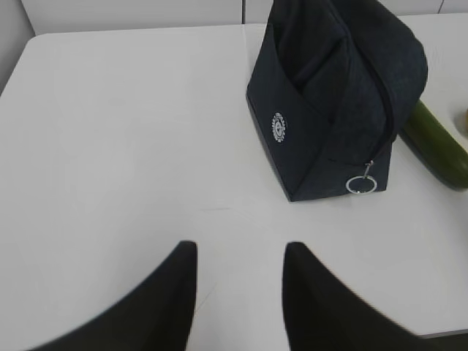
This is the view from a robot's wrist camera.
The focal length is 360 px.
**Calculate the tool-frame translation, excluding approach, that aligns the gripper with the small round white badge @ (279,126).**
right by 1.7 inches, then down by 0.9 inches

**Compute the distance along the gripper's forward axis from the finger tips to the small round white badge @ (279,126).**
10.5 inches

